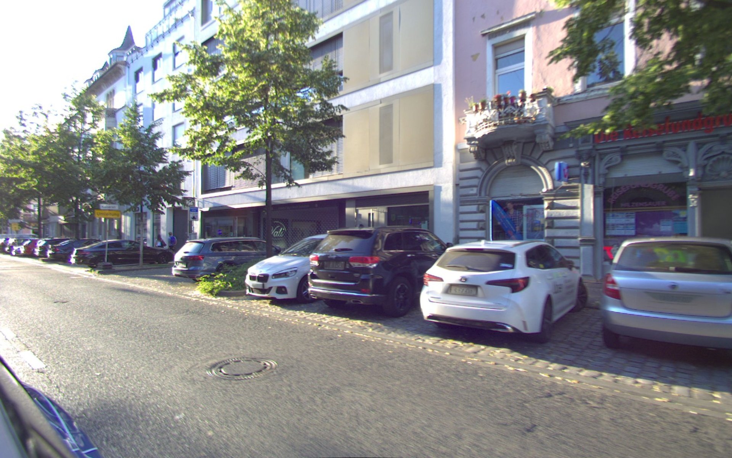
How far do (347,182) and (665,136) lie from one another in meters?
10.5

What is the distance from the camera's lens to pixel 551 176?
36.4ft

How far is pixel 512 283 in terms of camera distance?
16.6 ft

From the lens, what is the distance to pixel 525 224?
12.0 m

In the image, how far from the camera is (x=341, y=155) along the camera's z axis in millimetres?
16643

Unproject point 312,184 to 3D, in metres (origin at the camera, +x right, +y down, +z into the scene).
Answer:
(-2.23, -1.91, 17.56)

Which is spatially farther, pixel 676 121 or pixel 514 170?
pixel 514 170

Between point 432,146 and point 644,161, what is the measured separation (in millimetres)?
6107

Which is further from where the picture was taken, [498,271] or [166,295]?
[166,295]

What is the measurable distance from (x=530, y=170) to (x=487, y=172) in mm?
1269

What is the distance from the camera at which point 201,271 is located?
448 inches

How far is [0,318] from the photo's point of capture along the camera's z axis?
282 inches

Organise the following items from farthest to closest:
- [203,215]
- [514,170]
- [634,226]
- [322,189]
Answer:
[203,215] → [322,189] → [514,170] → [634,226]

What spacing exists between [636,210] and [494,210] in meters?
3.81

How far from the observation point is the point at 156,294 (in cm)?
1067

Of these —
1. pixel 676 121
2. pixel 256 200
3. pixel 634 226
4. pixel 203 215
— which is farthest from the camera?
pixel 203 215

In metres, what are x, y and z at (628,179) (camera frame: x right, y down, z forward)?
(7.35, -1.28, 10.44)

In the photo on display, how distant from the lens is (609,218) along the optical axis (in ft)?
34.5

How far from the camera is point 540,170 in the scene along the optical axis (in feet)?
36.9

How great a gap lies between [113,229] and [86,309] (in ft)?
112

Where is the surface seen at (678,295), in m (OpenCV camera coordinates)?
(3.71, 0.77, 4.43)

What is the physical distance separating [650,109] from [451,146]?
768cm

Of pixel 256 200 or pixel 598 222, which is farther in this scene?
pixel 256 200
